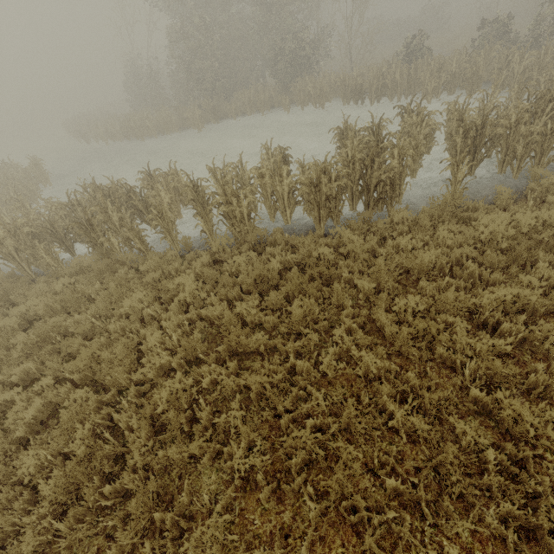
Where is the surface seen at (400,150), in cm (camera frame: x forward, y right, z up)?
(722, 322, 331)

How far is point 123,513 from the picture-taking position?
12.3 ft

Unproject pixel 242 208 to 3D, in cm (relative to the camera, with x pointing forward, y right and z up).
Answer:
(738, -91, 183)

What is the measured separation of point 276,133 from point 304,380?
1661 centimetres

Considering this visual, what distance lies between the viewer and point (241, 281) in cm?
650

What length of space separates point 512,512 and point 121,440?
17.3 ft

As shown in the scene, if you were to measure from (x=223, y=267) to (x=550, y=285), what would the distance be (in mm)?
6521

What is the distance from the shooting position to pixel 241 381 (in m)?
4.13

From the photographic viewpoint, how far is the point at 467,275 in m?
5.34

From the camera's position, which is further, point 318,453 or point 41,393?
point 41,393

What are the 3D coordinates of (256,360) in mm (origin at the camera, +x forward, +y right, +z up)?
(5016, -368, -1513)

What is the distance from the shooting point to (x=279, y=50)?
67.2 feet

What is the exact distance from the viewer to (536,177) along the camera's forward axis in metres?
7.12

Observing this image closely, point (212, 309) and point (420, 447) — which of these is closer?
point (420, 447)

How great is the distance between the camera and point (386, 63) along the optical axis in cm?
1839

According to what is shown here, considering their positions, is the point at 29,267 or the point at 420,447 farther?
the point at 29,267

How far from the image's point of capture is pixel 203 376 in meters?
4.72

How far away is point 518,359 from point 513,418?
1.28 metres

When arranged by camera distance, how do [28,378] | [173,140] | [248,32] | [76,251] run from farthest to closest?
1. [248,32]
2. [173,140]
3. [76,251]
4. [28,378]

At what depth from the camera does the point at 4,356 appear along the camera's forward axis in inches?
244

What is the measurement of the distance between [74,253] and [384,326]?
10.6 metres

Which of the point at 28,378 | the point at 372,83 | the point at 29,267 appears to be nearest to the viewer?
the point at 28,378
